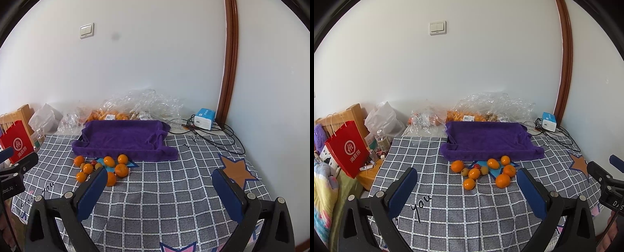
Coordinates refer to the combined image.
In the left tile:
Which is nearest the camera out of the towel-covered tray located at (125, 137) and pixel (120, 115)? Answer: The towel-covered tray located at (125, 137).
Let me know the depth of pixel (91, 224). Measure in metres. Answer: 0.197 metres.
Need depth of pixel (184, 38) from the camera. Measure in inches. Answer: 20.7 inches.
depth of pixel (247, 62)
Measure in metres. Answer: 0.431 metres.
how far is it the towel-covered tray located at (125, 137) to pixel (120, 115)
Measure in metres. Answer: 0.161 metres.
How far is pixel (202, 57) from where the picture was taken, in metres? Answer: 0.575 metres.
